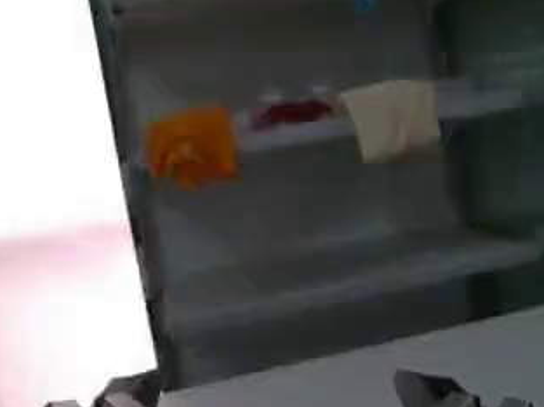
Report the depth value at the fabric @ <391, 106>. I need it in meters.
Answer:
1.245 m
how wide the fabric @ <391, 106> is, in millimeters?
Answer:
188 mm
